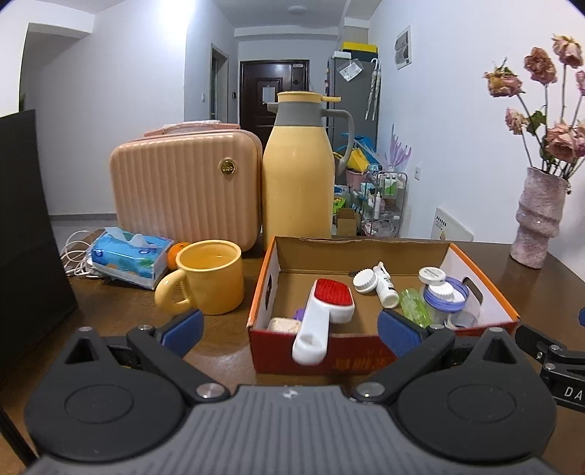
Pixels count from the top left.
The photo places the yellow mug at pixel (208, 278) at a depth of fourteen inches.
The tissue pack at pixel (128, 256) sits sixteen inches from the camera.
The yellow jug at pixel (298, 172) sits eighteen inches from the camera.
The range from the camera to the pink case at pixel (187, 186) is eighteen inches.
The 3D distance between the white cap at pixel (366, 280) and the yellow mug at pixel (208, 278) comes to nine inches.
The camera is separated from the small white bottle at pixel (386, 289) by fifteen inches.
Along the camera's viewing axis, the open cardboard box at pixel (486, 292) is thirteen inches out.
